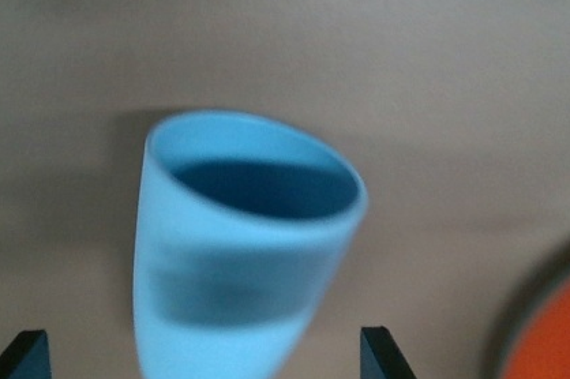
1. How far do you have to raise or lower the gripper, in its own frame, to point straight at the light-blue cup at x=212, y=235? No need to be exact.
up 0.03 metres
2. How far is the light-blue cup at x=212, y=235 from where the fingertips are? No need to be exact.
0.03 metres
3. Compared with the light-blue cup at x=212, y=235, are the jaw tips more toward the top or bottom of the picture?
bottom
